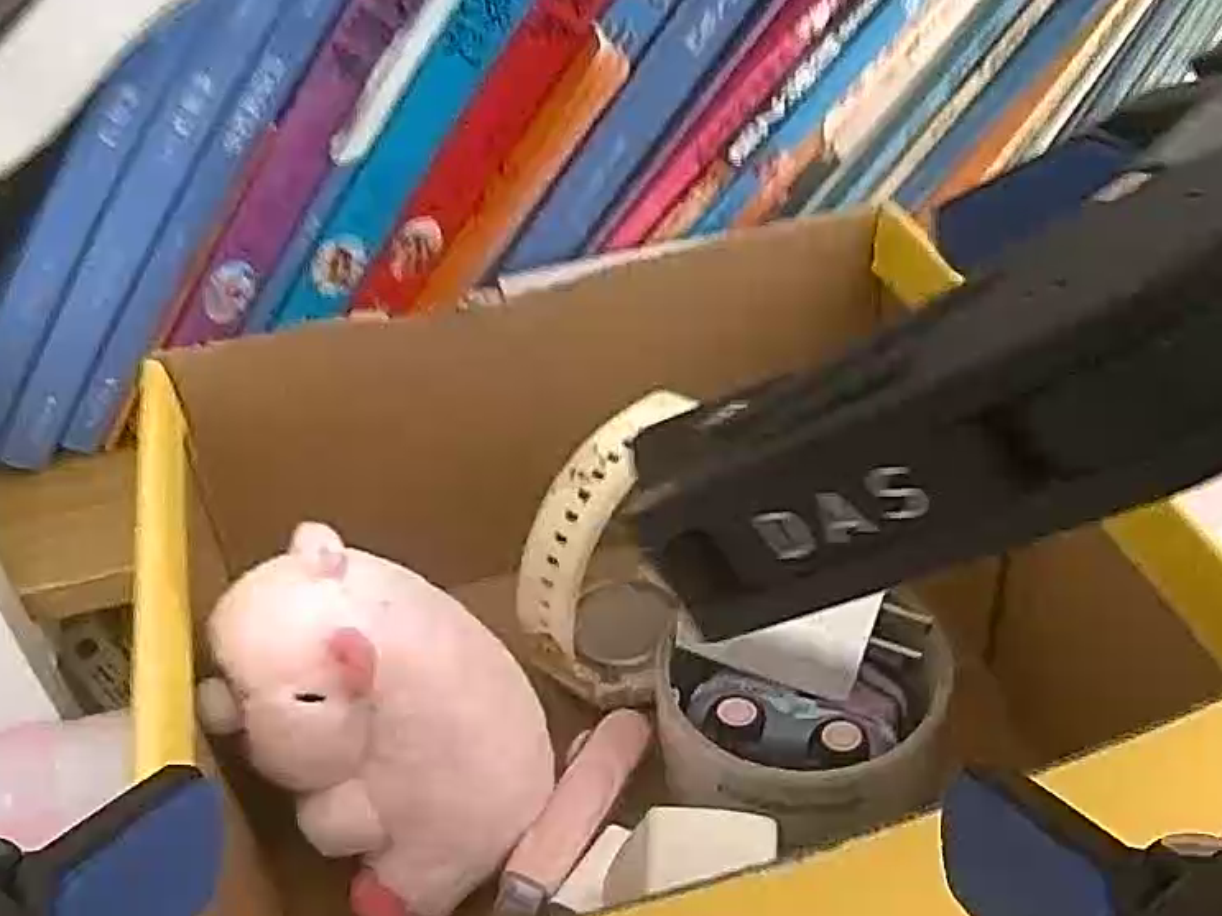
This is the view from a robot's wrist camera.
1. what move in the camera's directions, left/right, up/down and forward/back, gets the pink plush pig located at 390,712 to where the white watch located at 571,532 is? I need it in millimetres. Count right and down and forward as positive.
+43, -41, +52
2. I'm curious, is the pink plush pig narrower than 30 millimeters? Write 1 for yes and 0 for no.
0
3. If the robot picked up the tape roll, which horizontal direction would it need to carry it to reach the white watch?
left
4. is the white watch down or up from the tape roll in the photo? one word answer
up
